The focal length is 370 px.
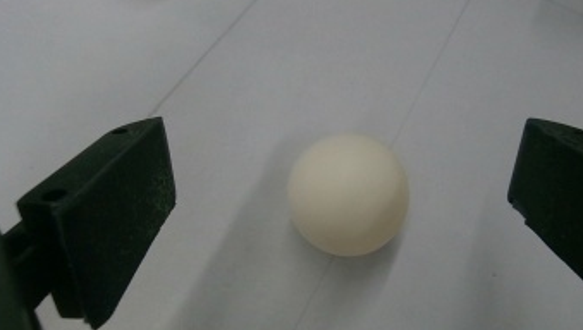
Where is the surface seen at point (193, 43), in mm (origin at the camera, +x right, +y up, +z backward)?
(-44, 55, -173)

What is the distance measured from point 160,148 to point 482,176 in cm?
12.7

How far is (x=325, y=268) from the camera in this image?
13.3cm

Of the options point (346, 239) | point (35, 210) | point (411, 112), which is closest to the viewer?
point (35, 210)

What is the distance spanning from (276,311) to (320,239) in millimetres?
31

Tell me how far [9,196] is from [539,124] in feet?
0.554

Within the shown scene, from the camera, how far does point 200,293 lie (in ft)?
0.421

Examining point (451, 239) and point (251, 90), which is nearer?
point (451, 239)

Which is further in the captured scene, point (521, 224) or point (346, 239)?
point (521, 224)

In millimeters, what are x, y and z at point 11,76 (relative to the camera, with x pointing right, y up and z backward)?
(-115, 36, -161)

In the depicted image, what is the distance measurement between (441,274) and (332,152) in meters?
0.065

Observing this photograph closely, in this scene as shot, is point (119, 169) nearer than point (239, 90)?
Yes

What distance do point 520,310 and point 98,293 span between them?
0.136 metres

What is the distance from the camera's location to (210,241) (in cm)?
13.6

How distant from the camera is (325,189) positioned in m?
0.110

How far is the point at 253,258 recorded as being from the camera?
134 millimetres

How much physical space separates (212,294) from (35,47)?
0.132 metres

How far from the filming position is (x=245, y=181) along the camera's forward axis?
0.479 feet

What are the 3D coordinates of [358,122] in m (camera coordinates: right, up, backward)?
(0.029, 0.018, -0.160)

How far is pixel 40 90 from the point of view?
0.521 feet

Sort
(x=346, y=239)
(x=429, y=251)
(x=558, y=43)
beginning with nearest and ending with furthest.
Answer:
(x=346, y=239)
(x=429, y=251)
(x=558, y=43)

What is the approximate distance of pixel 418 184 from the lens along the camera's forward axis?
0.488ft

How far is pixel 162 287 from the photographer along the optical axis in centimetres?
12.8
